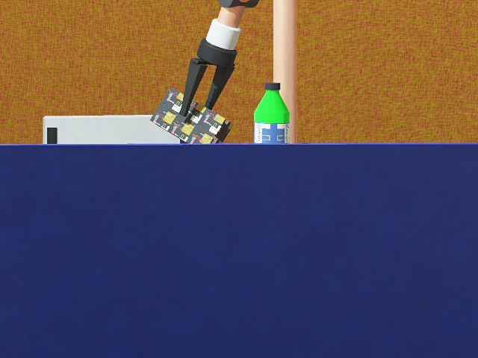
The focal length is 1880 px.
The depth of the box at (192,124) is 4.02 m.
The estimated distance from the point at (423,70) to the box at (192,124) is 3.25 m.
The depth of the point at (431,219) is 2.88 m.
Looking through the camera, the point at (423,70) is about 7.15 m away.
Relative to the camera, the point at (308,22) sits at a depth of 7.32 m.
